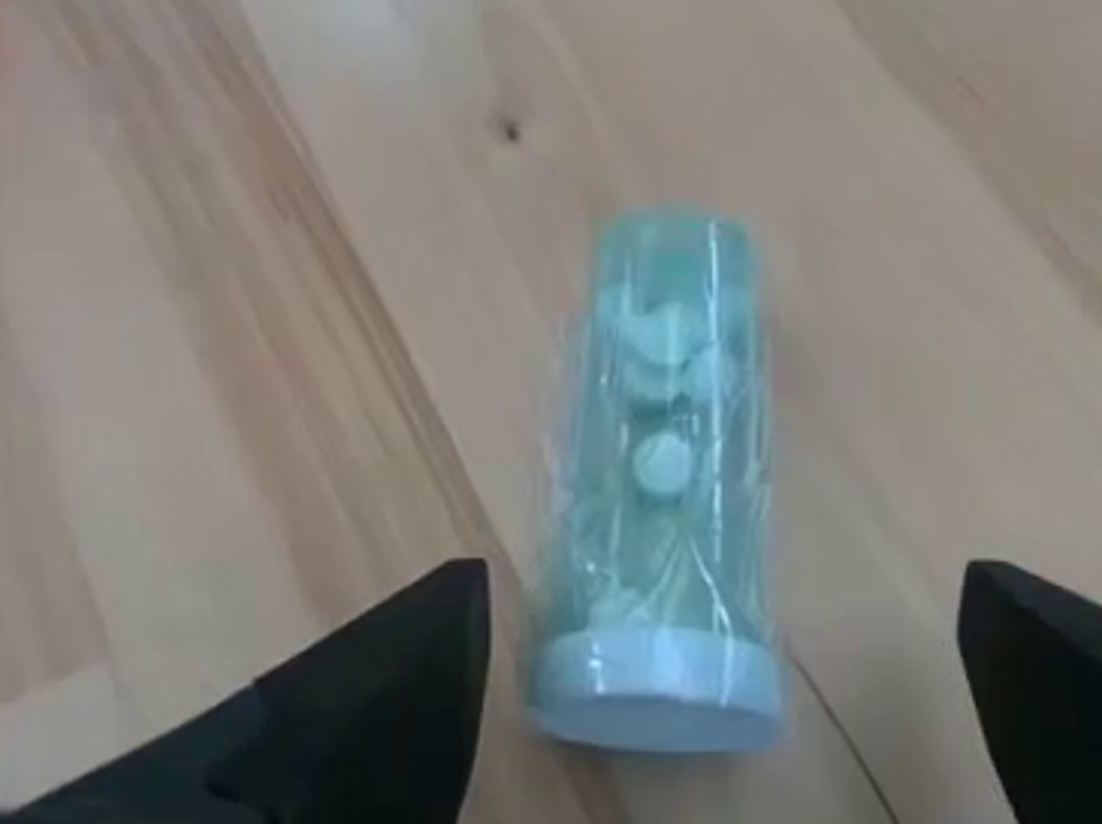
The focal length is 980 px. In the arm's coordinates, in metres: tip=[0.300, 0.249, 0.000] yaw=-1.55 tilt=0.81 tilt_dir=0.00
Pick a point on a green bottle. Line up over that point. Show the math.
Green bottle: pixel (659, 469)
Spot straight below the gripper: (750, 591)
Error right in the picture ≈ -0.011 m
Error up in the picture ≈ 0.010 m
Picture right, in the arm's axes = (cos(yaw), sin(yaw)) = (cos(-1.55), sin(-1.55)) = (0.021, -1.000)
Picture up, in the arm's axes = (-sin(yaw), cos(yaw)) = (1.000, 0.021)
Move = error right × picture right + error up × picture up = -0.011 × (0.021, -1.000) + 0.010 × (1.000, 0.021) = (0.010, 0.011) m
Goal = tip + move = (0.300, 0.249) + (0.010, 0.011) = (0.310, 0.260) m
Distance to move = √(0.010² + 0.011²) = 0.015 m
Lined up already (within 0.02 m)? 0.015 < 0.02, so yes
